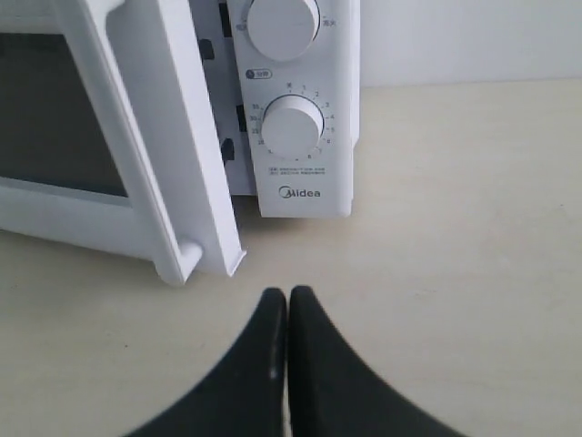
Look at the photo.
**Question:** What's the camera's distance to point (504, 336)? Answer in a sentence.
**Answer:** From the viewpoint of this photo, point (504, 336) is 305 mm away.

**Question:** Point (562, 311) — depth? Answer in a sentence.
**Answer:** The distance between the lens and point (562, 311) is 317 mm.

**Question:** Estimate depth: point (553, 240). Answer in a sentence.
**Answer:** Point (553, 240) has a depth from the camera of 375 mm.

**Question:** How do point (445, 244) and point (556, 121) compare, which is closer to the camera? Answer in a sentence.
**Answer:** Of point (445, 244) and point (556, 121), nearest the camera position is point (445, 244).

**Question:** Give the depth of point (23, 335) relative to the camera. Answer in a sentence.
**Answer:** Seen from the camera, point (23, 335) lies at a depth of 341 mm.

